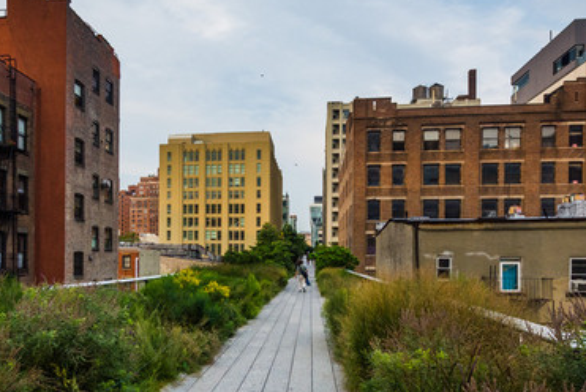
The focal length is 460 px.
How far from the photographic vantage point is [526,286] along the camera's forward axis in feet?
60.3

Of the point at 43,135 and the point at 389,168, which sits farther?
the point at 389,168

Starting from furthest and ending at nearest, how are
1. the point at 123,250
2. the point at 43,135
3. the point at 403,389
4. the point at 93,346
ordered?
the point at 123,250, the point at 43,135, the point at 93,346, the point at 403,389

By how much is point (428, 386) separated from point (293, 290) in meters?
21.1

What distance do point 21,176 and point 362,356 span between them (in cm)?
2220

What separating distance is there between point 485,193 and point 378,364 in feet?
127

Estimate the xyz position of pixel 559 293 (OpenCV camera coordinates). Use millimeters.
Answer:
(9964, 3781, 18121)

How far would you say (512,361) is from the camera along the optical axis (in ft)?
10.0

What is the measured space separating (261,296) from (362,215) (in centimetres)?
2620

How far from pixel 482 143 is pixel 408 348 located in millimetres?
39471

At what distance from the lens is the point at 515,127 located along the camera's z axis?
40043 mm

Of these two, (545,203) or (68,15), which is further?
(545,203)

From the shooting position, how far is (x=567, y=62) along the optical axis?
55.3m

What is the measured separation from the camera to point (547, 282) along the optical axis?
18238 millimetres

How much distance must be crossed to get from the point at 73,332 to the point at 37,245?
2190 centimetres

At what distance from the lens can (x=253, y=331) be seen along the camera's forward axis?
984cm

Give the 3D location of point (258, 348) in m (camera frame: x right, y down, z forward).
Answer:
(-0.63, 2.72, 7.91)

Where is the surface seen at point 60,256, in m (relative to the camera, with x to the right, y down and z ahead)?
(-11.93, 3.16, 22.50)

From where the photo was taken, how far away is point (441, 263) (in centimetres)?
1861

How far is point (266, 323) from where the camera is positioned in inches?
438

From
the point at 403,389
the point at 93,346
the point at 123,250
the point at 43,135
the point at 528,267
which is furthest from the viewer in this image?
the point at 123,250

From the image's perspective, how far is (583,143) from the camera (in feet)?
130

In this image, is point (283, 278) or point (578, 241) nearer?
point (578, 241)
